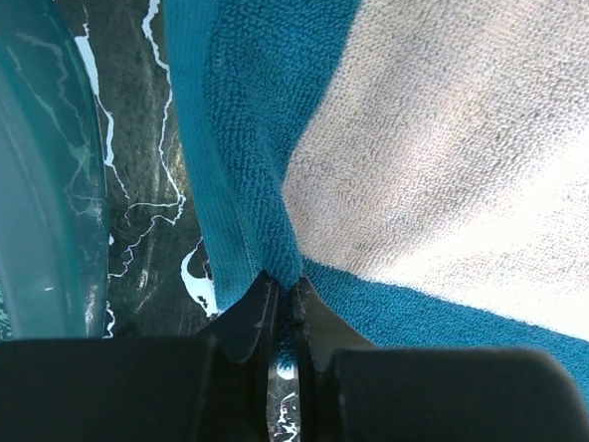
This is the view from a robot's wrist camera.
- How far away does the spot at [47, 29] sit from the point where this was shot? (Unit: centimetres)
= 11.3
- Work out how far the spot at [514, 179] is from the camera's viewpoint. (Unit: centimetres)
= 12.8
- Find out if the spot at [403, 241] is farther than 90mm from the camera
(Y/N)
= Y
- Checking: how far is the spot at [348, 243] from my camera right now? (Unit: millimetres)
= 144
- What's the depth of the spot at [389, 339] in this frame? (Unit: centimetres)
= 16.4
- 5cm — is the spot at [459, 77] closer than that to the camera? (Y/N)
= N
